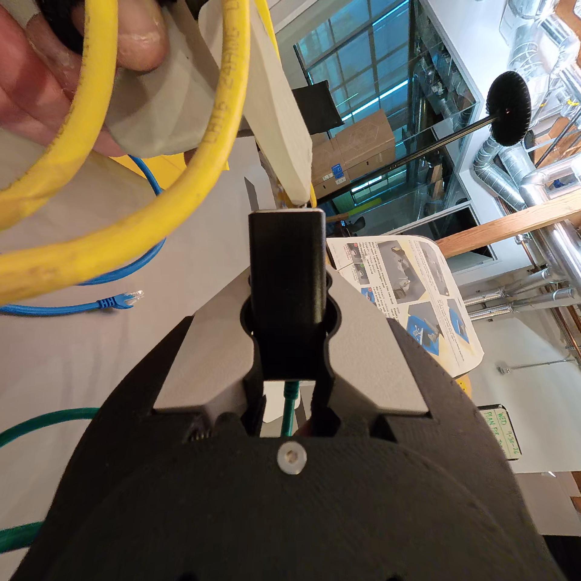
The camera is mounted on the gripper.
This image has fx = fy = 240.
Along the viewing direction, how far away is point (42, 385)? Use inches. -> 7.0in
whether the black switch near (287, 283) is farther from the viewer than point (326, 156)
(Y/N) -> N
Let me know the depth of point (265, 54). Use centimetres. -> 6.8cm
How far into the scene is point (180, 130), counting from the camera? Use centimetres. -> 7.9cm
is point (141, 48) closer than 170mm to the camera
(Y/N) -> Y
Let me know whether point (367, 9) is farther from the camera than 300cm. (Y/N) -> Y
